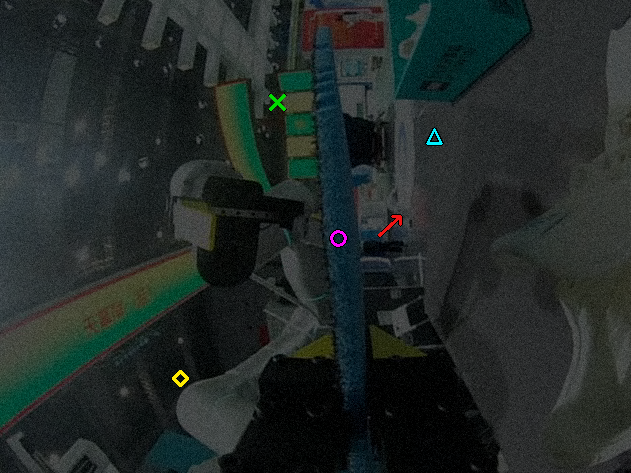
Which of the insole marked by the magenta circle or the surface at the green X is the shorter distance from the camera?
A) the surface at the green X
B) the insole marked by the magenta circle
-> B
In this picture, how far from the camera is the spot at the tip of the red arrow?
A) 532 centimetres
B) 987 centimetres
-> A
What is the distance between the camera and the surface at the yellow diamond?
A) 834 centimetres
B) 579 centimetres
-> B
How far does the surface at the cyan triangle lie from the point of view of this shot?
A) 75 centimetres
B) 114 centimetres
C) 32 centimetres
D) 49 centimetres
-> A
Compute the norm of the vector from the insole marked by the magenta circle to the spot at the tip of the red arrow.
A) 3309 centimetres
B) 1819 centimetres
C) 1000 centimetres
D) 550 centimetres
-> D
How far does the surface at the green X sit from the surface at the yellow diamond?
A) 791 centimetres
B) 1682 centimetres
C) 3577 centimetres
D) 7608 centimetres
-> A
